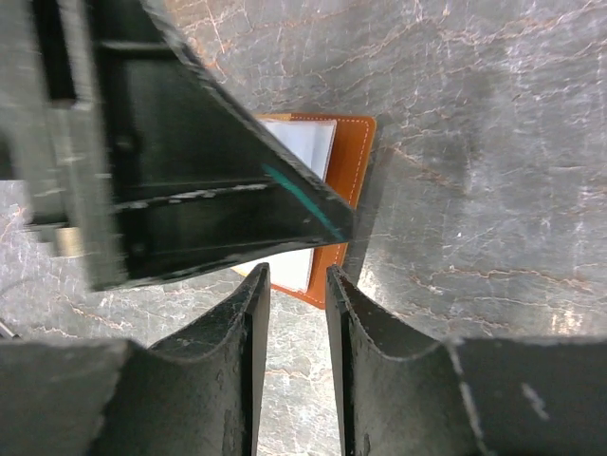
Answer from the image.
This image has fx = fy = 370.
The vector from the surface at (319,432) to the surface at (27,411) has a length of 20.7 cm.
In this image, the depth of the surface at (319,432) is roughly 20.9 cm.
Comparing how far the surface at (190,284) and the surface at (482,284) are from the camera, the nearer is the surface at (482,284).
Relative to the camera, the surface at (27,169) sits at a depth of 10.0 cm.
